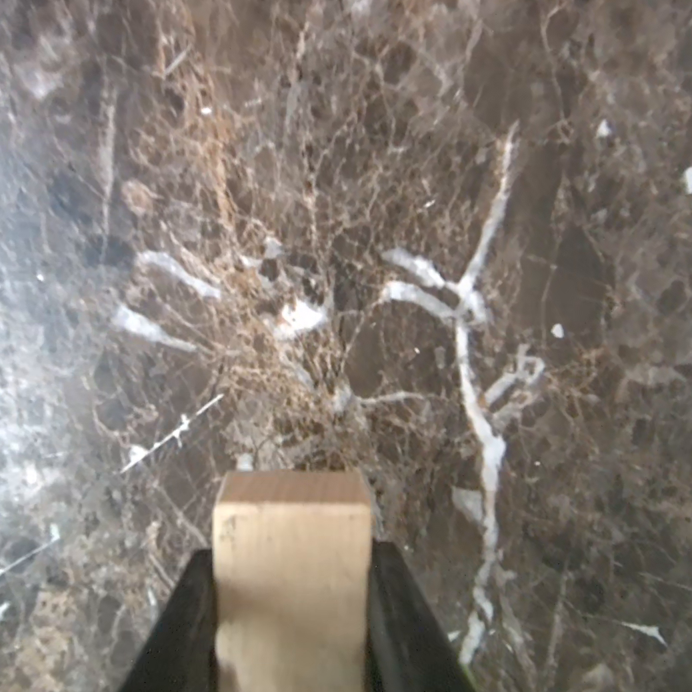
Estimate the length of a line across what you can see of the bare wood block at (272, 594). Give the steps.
True size ≈ 2.8 cm
Edge pixels: (217, 594), (367, 594)
Size in pixels = 367 − 217 = 150 px
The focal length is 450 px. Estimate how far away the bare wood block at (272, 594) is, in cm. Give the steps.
Depth = focal length × true size ÷ size in pixels = 450 × 2.8 ÷ 150 = 8.4 cm
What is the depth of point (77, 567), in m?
0.130
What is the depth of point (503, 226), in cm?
12.9
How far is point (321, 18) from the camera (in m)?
0.119
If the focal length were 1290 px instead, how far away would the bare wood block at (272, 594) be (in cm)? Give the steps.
Depth = focal length × true size ÷ size in pixels = 1290 × 2.8 ÷ 150 = 24.1 cm
